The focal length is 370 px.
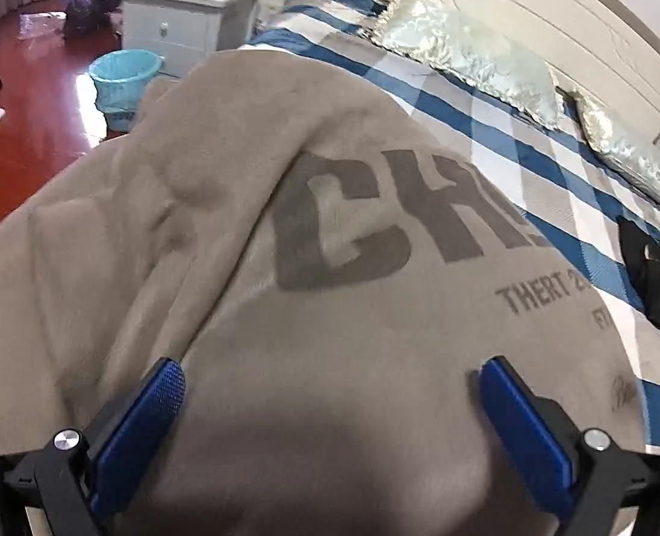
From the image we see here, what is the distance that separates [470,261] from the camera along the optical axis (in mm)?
163

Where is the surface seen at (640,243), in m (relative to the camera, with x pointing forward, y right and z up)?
(0.753, 0.845, 0.066)

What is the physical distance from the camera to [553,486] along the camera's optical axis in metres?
0.06

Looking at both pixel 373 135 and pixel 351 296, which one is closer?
pixel 351 296

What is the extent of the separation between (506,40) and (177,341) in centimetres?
145.9

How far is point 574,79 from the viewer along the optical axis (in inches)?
46.06

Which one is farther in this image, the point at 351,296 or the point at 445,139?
the point at 445,139

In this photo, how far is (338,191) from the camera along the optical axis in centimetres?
16.4

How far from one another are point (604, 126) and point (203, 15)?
1.52 metres

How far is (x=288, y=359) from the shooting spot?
11.7 cm

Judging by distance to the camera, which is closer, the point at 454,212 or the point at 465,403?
the point at 465,403

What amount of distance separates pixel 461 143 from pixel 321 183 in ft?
2.31

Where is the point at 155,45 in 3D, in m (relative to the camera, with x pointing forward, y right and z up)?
(1.161, -0.687, 0.876)

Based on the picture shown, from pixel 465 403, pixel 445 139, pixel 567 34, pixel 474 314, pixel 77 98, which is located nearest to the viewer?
pixel 465 403

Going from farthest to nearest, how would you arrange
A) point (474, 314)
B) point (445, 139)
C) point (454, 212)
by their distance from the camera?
1. point (445, 139)
2. point (454, 212)
3. point (474, 314)

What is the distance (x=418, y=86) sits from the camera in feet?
2.86

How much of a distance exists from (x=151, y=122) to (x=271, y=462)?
0.15 meters

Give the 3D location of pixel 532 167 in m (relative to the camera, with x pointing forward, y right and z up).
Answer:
(0.816, 0.509, 0.252)

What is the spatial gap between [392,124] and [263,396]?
0.563 feet

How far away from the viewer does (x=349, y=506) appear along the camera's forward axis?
96 millimetres

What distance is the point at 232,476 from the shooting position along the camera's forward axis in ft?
0.31

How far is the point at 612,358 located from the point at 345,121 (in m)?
0.19

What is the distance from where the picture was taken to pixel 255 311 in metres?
0.13
